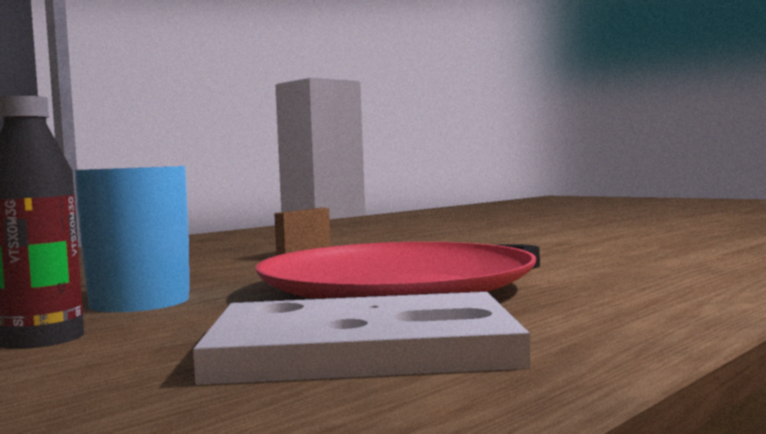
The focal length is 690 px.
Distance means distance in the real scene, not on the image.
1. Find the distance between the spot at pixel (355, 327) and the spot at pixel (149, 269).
223 millimeters
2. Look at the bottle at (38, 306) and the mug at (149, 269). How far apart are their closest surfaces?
50 millimeters
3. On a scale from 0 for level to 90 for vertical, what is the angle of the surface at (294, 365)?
90°
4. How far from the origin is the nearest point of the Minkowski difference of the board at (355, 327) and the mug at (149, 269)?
115 millimeters
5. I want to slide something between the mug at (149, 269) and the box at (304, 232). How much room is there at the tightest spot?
155 millimeters
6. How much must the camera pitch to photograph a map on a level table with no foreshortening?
85°
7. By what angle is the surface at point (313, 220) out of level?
90°
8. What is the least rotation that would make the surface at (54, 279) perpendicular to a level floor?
0°
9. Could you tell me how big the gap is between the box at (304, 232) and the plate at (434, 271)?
107 millimeters
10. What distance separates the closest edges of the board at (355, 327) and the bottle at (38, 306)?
104 millimeters
